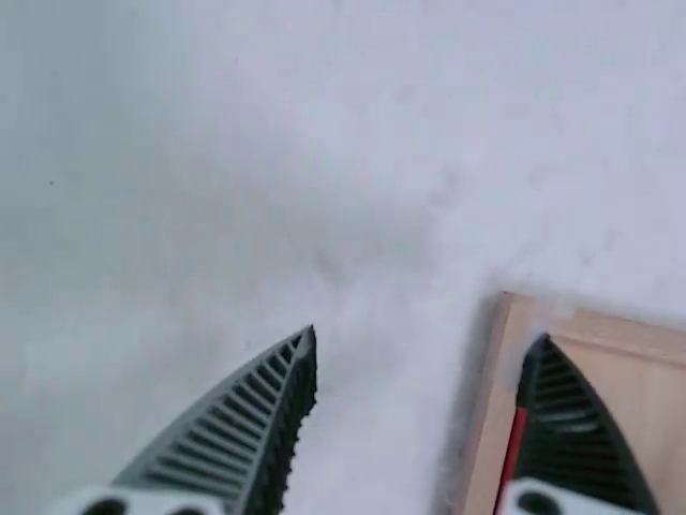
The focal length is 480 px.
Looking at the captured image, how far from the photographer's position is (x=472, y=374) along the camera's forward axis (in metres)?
0.155

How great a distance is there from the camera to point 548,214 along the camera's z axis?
15.6 cm

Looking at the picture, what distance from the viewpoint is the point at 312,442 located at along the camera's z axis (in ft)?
0.496

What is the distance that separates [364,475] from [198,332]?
0.069 meters

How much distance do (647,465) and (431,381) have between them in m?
0.077

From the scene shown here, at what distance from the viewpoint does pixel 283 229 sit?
149 millimetres

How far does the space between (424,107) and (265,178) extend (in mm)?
55

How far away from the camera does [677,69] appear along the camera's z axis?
15.9cm

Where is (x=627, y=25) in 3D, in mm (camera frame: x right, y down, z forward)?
(92, -76, 157)

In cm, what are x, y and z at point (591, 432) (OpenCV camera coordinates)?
(4.6, 3.2, 9.0)

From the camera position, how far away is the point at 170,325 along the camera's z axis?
0.147 m

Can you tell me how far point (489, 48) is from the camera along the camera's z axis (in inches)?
6.04

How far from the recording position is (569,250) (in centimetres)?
15.7

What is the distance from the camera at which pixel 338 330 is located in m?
0.151

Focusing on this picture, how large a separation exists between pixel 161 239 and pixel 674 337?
161mm

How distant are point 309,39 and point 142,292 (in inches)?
3.64

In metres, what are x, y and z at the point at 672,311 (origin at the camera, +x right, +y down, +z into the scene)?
(0.108, 0.018, 0.160)

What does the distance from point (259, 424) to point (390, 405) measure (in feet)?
0.219
